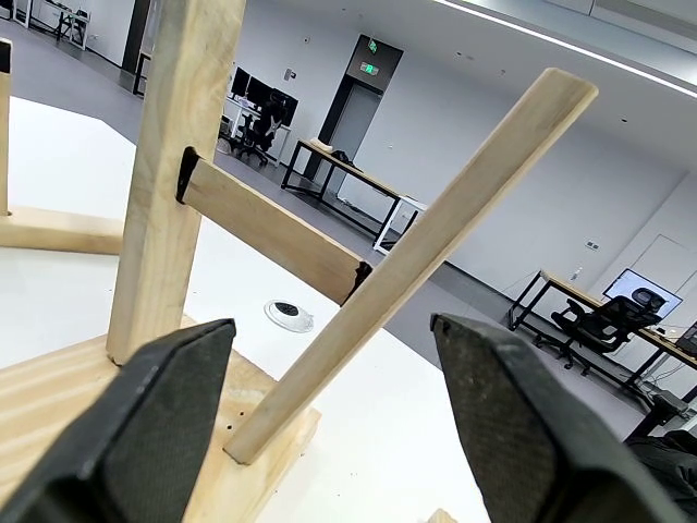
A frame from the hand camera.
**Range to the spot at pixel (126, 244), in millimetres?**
Roughly 181 millimetres

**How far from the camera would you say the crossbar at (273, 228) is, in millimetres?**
Roughly 166 millimetres

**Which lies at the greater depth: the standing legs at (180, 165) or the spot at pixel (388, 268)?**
The standing legs at (180, 165)

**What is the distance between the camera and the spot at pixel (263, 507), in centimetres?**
Roughly 17.2 centimetres

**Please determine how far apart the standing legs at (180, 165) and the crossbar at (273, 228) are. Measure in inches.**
Roughly 2.3 inches

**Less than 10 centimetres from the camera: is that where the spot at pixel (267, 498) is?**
No

